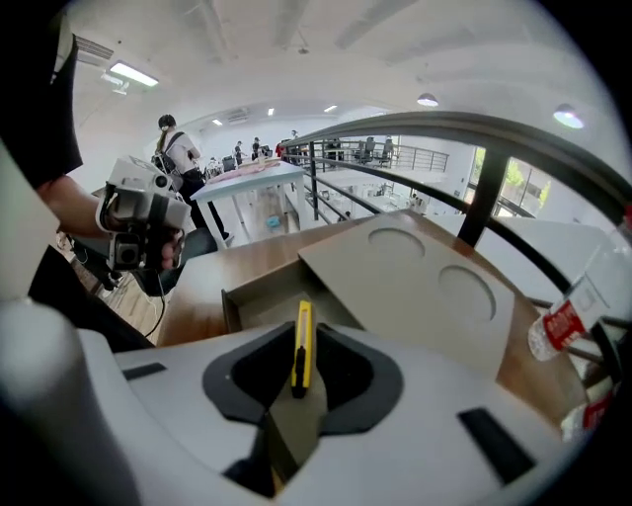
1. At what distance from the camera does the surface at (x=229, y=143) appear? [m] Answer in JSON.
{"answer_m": 3.547}
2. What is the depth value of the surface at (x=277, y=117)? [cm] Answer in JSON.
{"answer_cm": 336.2}
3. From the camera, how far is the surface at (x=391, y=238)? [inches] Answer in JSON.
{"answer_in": 8.0}
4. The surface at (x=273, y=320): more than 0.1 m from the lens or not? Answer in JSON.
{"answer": true}
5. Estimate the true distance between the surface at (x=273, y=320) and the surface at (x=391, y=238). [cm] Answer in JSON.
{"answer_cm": 19.5}
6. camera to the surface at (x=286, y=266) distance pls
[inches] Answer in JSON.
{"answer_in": 7.4}
